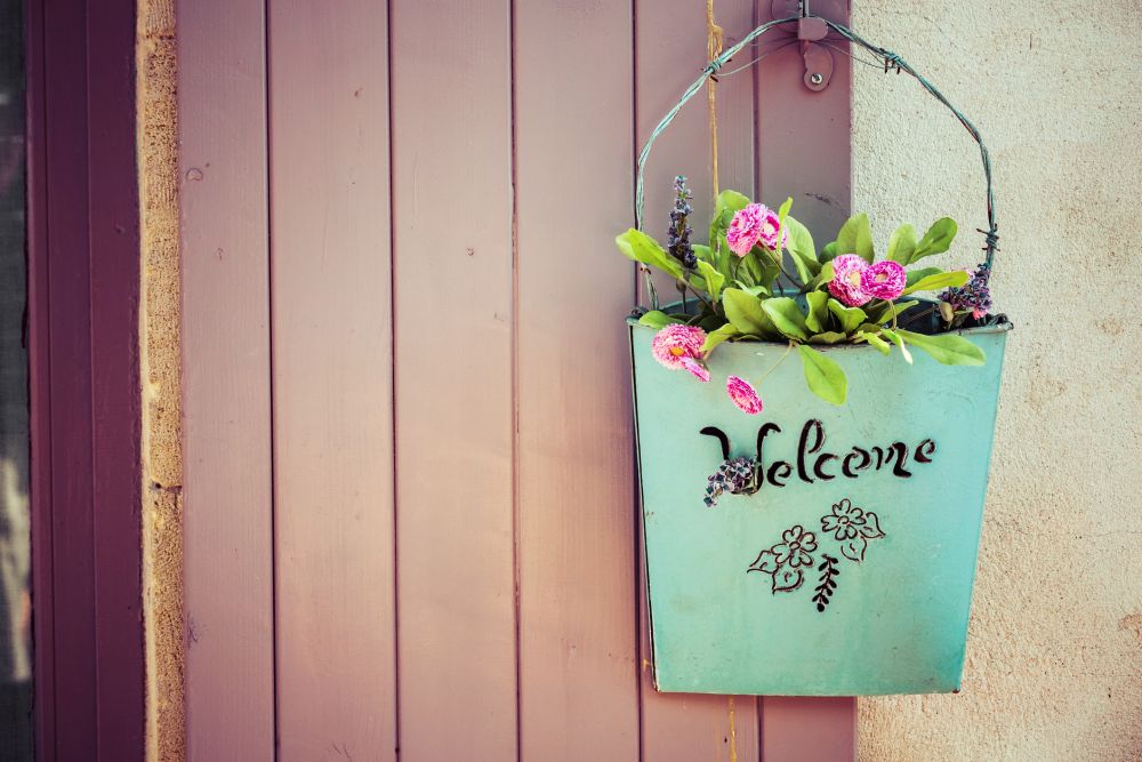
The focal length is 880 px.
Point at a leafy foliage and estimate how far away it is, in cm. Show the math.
Location: (807, 294)
Opposite edges: (619, 249), (962, 314)
Size in the image = √((962 − 619)² + (314 − 249)²) = 349 px
True size ≈ 21.6 cm
Depth = focal length × true size / size in the image = 880 × 21.6 / 349 = 54.5 cm
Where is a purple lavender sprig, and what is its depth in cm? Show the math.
Location: (681, 225)
Opposite edges: (680, 175), (683, 266)
Size in the image = √((683 − 680)² + (266 − 175)²) = 91 px
True size ≈ 5.7 cm
Depth = focal length × true size / size in the image = 880 × 5.7 / 91 = 55.1 cm
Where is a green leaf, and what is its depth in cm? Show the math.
Location: (947, 347)
Opposite edges: (897, 331), (986, 360)
Size in the image = √((986 − 897)² + (360 − 331)²) = 94 px
True size ≈ 5.5 cm
Depth = focal length × true size / size in the image = 880 × 5.5 / 94 = 51.5 cm
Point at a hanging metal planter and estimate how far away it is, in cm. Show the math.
Location: (815, 507)
Opposite edges: (788, 690), (879, 50)
Size in the image = √((879 − 788)² + (690 − 50)²) = 646 px
True size ≈ 42.2 cm
Depth = focal length × true size / size in the image = 880 × 42.2 / 646 = 57.5 cm
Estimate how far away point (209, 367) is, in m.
0.646
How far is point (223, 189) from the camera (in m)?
0.645
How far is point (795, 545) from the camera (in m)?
0.574
